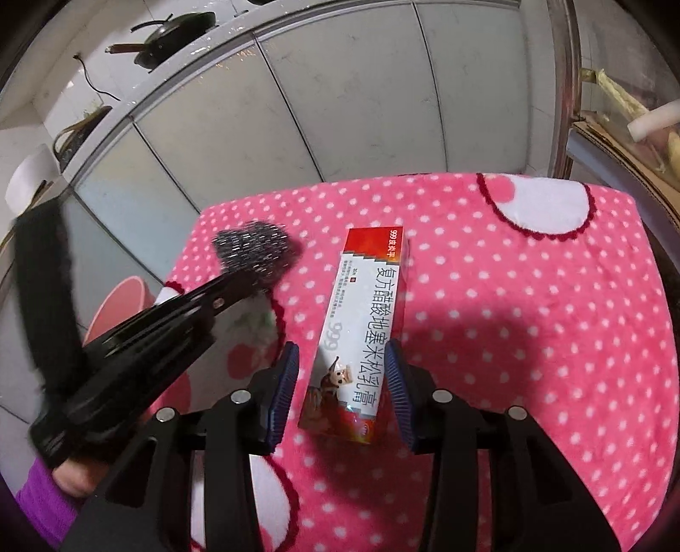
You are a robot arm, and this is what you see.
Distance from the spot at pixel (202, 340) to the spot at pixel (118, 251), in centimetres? Roughly 97.9 cm.
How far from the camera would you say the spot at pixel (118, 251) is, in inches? Roughly 27.8 in.
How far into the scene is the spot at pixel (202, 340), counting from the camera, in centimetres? Roughly 10.5 cm.
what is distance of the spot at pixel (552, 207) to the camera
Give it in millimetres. Roughly 157 mm.
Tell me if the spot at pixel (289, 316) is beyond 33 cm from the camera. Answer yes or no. No.
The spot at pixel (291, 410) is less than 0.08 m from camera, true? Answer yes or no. No.
